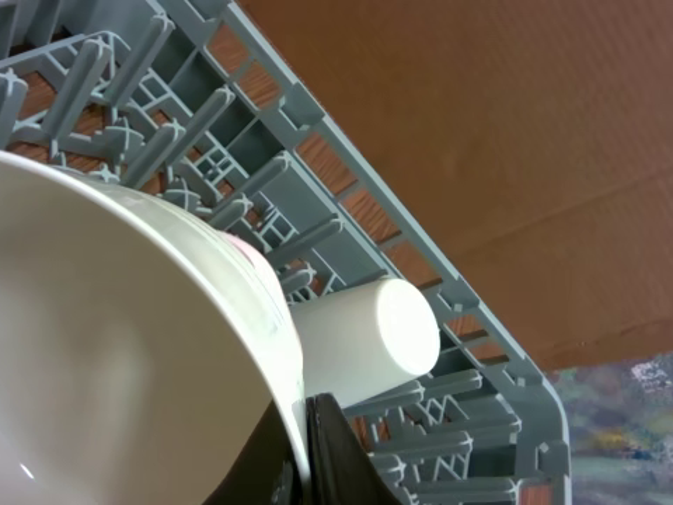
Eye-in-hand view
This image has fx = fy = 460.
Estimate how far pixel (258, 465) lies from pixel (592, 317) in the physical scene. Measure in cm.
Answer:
Approximately 55.9 centimeters.
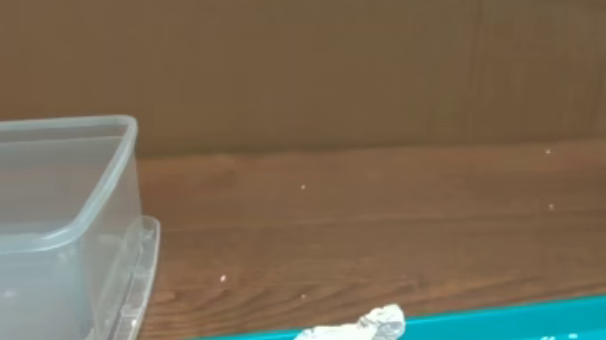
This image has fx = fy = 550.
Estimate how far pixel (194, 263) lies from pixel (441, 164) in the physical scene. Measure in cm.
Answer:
Approximately 28.7 centimeters.
